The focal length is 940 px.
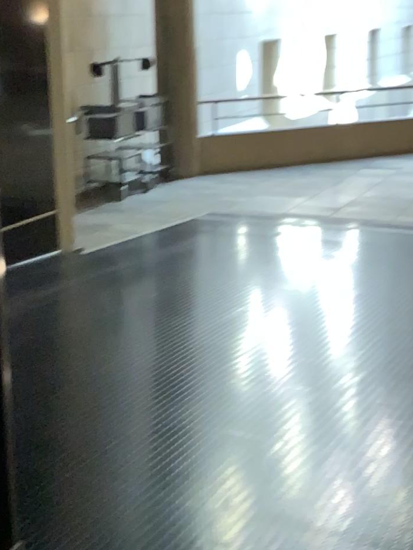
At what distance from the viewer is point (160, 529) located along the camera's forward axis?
291 centimetres

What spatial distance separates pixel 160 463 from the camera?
10.9 ft

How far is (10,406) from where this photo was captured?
2.62m

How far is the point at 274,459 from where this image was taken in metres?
3.41

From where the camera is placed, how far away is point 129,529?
291 centimetres

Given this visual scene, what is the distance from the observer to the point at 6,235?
96.2 inches

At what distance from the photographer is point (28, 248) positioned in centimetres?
250
